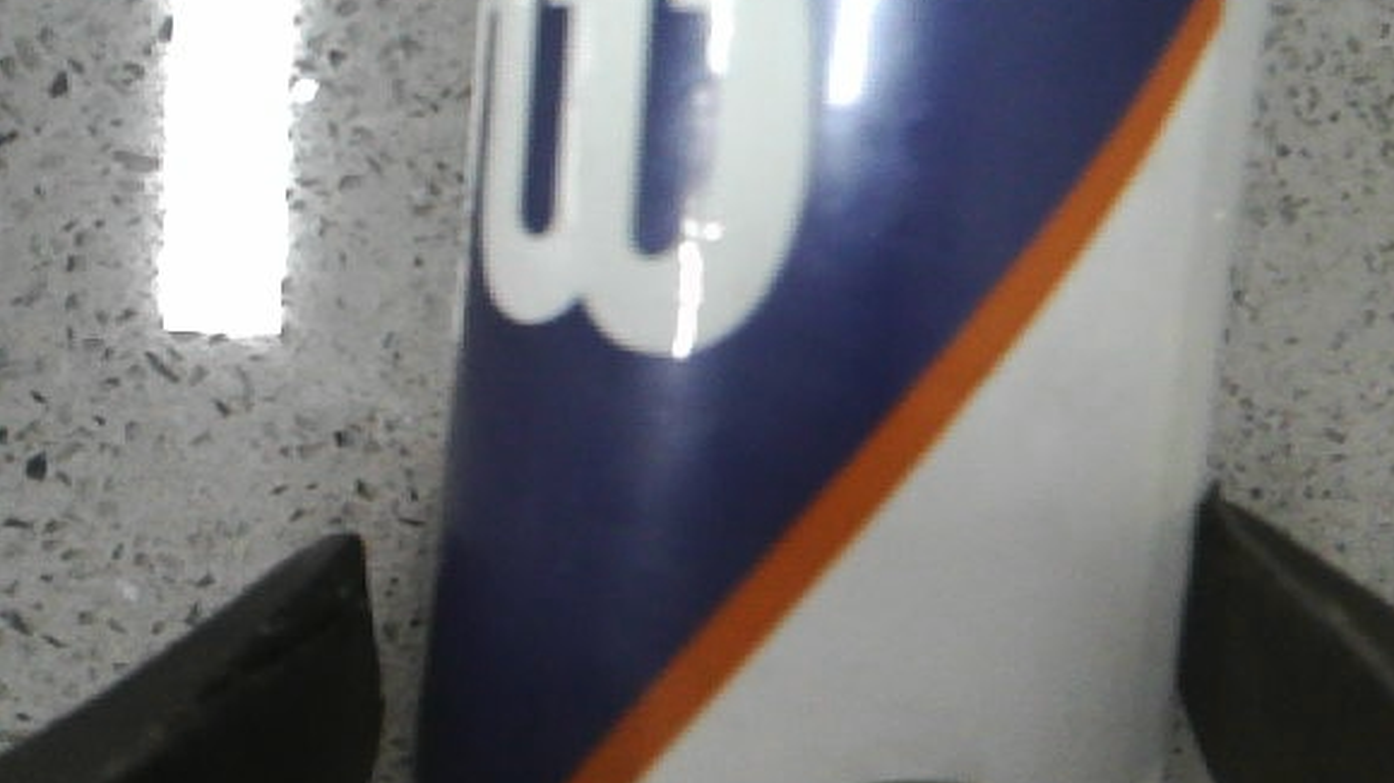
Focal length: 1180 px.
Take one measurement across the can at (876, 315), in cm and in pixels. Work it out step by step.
Real span ~ 6.5 cm
Endpoints: (466, 280), (1216, 344)
Span in pixels = sqrt((1216 - 466)**2 + (344 - 280)**2) = 753 px
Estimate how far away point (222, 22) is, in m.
0.137
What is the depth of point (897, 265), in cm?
8.6
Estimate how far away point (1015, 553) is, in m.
0.091
